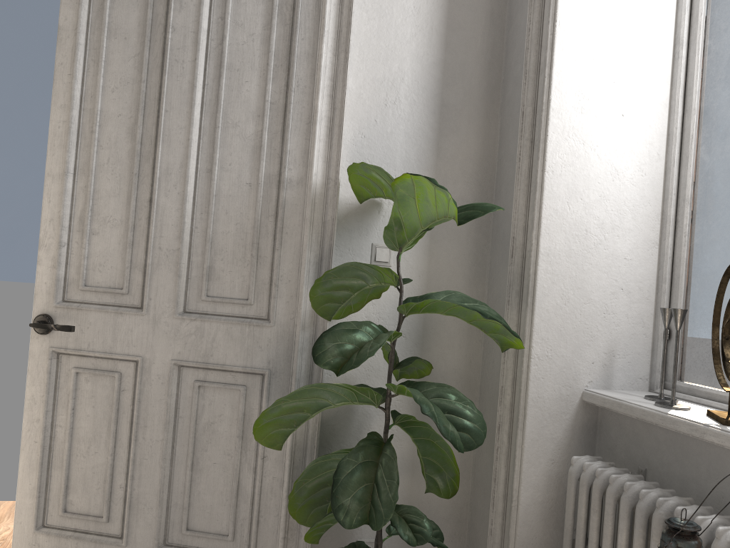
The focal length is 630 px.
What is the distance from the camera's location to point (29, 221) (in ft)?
128

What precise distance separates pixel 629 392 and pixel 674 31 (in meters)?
1.25

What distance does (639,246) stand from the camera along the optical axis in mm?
2161

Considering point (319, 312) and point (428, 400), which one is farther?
point (319, 312)

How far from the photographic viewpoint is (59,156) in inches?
94.9

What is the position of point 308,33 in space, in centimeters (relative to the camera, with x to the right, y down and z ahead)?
(-20, -89, 227)

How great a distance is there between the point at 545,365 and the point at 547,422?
0.61 ft

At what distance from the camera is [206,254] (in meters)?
2.32

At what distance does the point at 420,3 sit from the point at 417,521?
1.80 m

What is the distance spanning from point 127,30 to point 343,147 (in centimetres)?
96

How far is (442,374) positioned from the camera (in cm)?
238

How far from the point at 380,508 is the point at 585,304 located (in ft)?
3.18

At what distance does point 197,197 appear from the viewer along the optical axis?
2343 millimetres

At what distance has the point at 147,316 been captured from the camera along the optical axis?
7.67ft

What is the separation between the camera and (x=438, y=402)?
71.8 inches

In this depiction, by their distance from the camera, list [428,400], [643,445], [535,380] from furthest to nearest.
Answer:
1. [535,380]
2. [643,445]
3. [428,400]

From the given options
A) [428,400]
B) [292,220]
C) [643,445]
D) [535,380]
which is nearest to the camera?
[428,400]

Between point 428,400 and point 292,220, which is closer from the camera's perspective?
point 428,400

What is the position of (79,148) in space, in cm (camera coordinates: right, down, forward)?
(-109, -50, 242)

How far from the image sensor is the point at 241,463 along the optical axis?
229cm

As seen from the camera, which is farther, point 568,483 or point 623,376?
point 623,376

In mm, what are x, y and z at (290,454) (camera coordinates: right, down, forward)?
(-262, 613, 2220)

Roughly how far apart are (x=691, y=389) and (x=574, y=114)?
967 mm
